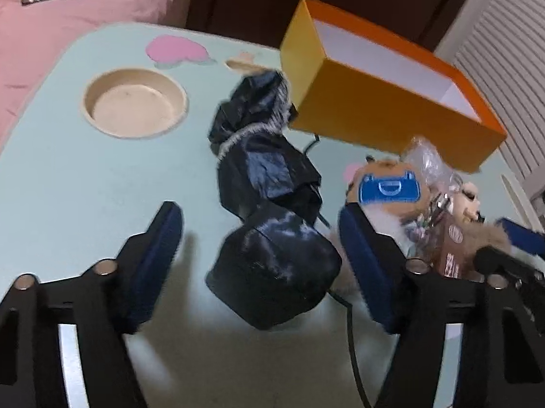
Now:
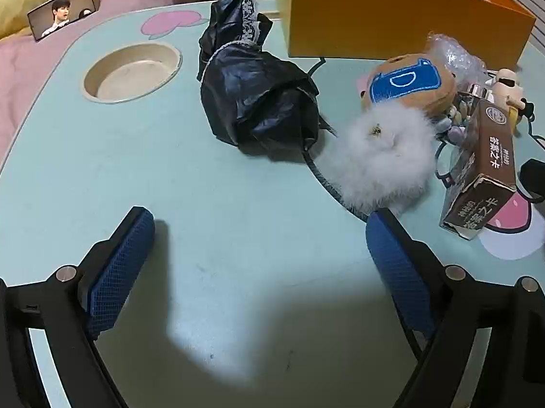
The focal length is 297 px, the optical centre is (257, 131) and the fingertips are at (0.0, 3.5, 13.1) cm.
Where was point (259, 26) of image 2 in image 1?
[288, 117]
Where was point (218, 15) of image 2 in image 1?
[252, 91]
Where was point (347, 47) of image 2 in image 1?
[341, 131]
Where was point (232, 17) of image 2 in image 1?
[265, 100]
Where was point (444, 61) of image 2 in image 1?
[422, 166]
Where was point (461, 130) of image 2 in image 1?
[422, 232]
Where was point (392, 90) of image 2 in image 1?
[379, 195]
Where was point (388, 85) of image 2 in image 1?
[376, 190]
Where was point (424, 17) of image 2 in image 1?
[415, 121]
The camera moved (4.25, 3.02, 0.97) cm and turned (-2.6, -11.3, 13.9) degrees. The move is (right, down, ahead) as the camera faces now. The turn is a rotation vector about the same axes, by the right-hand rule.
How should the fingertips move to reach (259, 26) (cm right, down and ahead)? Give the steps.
Same point in image 1: (288, 117)
Lens distortion: small
With the camera's turn undone = (288, 117) rotated by (2.6, 11.3, -13.9) degrees = (343, 88)
Parallax in x = 343 - 259 = 84 px
Pixels from centre = 343 - 257 = 86 px
Depth = (focal length * move right - pixels from centre * move ahead) / parallax = (297 * 4.25 - 86 * 0.97) / 84 = (1262.25 - 83.42) / 84 = 1178.83 / 84 = 14.0 cm
Right of the camera ≈ 0.1 cm
Down from the camera ≈ -5.2 cm
Offset = (right, down, depth) - fingertips = (0.1, -5.2, 14.0) - (0.0, 3.5, 13.1) = (0.1, -8.7, 0.9) cm
If I closed now, would that point be between the fingertips? no
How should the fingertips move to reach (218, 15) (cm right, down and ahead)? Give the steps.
Same point in image 1: (252, 91)
Lens distortion: small
With the camera's turn undone = (252, 91) rotated by (2.6, 11.3, -13.9) degrees = (299, 72)
Parallax in x = 299 - 218 = 81 px
Pixels from centre = 299 - 257 = 42 px
Depth = (focal length * move right - pixels from centre * move ahead) / parallax = (297 * 4.25 - 42 * 0.97) / 81 = (1262.25 - 40.74) / 81 = 1221.51 / 81 = 15.1 cm
Right of the camera ≈ -2.1 cm
Down from the camera ≈ -6.3 cm
Offset = (right, down, depth) - fingertips = (-2.1, -6.3, 15.1) - (0.0, 3.5, 13.1) = (-2.1, -9.8, 2.0) cm
If I closed now, would that point be between the fingertips? no
